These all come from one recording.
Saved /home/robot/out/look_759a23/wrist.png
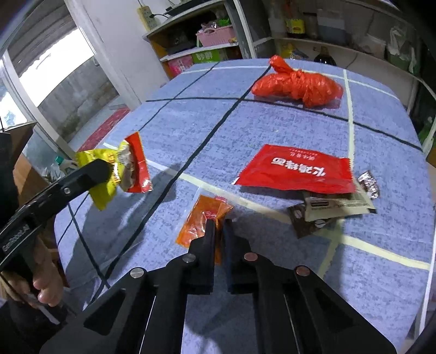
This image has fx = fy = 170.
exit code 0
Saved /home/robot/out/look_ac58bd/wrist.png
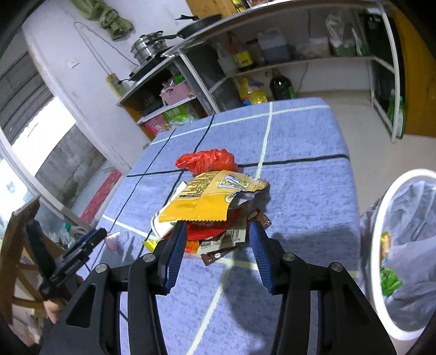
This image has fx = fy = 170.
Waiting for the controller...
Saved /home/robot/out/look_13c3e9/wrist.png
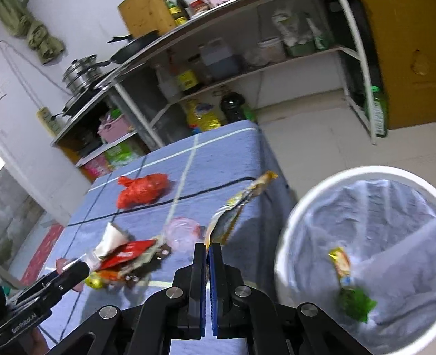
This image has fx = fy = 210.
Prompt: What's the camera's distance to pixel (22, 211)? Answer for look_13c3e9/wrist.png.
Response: ~98.6 inches

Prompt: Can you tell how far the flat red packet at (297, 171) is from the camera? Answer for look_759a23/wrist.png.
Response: ~4.9 inches

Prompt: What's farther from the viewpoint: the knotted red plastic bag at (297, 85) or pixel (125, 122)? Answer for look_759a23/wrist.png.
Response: pixel (125, 122)

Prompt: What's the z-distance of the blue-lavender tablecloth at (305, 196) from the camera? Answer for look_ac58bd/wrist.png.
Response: ~7.3 inches

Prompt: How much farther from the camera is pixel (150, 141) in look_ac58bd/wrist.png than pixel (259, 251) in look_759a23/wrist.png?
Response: 48.6 inches

